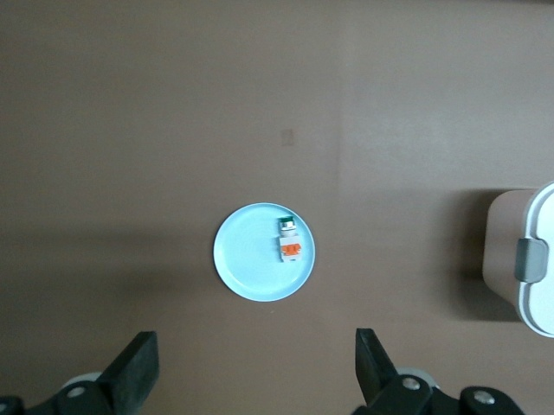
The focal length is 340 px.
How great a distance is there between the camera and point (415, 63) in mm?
600

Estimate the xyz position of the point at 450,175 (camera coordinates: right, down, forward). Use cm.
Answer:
(31.8, -6.6, 62.1)

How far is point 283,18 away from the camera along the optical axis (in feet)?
1.934

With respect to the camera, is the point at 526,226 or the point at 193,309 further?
the point at 193,309

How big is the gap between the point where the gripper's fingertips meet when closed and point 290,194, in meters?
0.469

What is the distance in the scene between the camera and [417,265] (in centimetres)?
63.8

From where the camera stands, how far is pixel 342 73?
0.601 meters

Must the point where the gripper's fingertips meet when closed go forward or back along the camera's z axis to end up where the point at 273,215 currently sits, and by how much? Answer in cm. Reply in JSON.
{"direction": "forward", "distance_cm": 46.0}

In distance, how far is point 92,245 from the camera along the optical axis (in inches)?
24.77

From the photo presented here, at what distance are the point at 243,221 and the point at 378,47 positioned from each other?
1.307 ft

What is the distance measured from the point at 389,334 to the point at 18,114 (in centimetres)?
80.6

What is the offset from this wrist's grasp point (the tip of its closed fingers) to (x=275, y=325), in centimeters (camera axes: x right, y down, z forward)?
(0.2, 15.9, 48.4)

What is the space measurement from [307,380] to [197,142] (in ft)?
1.666

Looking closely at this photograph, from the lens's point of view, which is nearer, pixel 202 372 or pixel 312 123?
pixel 312 123

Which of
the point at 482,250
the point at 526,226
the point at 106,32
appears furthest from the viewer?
the point at 482,250

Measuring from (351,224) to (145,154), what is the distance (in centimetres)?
40.1

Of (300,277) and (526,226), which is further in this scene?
(300,277)

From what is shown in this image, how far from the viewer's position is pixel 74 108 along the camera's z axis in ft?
1.980

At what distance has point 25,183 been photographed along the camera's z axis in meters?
0.617

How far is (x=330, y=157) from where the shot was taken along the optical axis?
61.6 centimetres

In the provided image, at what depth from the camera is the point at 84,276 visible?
635 millimetres

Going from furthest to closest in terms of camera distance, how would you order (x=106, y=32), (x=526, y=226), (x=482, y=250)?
1. (x=482, y=250)
2. (x=106, y=32)
3. (x=526, y=226)

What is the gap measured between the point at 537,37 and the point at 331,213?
48.1cm

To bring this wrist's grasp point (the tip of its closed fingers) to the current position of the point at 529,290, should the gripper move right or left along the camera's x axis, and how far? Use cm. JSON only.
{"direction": "right", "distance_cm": 37.3}

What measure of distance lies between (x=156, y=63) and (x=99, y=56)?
0.337 feet

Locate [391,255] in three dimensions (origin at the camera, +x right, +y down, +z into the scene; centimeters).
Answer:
(21.2, 8.4, 63.6)

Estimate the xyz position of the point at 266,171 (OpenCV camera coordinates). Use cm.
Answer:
(-2.5, -7.3, 61.8)
